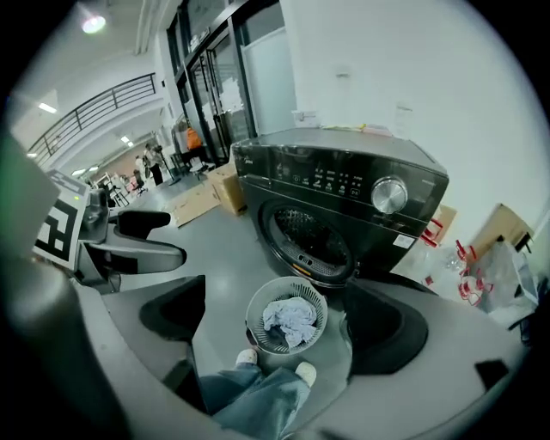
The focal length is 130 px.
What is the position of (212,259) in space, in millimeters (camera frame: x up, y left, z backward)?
(-387, 546, -1061)

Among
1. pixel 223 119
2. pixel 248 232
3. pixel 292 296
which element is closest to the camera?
pixel 292 296

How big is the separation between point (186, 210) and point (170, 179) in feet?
9.35

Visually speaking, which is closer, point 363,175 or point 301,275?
point 363,175

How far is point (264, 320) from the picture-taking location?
0.57m

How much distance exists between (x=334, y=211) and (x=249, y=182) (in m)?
0.31

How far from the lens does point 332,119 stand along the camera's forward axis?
2.510 feet

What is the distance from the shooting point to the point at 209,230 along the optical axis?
1.36 meters

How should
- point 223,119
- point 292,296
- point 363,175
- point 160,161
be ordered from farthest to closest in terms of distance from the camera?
point 160,161 > point 223,119 > point 292,296 > point 363,175

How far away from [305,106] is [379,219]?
3.414 feet

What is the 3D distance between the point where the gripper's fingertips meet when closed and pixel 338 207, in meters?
0.24

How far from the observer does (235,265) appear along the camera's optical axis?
100.3cm

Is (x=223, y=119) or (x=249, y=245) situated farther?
(x=223, y=119)

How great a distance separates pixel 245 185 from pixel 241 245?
0.79 meters

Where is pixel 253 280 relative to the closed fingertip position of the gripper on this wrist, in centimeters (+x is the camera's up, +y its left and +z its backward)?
(-41.8, 14.7, -78.2)

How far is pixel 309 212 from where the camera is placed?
1.121 feet

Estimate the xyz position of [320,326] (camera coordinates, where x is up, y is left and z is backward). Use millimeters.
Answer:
(-475, -202, -439)

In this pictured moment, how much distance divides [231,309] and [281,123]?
6.208ft

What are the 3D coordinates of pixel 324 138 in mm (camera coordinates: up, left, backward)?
(197, -128, -288)

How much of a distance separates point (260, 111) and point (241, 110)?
352mm

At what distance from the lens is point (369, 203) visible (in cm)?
21.9

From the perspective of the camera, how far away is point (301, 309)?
1.883 ft

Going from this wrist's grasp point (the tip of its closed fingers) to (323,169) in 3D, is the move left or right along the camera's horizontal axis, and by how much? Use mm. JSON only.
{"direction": "right", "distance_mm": 108}

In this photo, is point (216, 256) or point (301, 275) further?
point (216, 256)

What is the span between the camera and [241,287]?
85.4 centimetres

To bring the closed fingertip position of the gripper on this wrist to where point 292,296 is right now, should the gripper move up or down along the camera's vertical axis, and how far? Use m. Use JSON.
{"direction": "down", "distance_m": 0.432}

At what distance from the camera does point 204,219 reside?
1531 millimetres
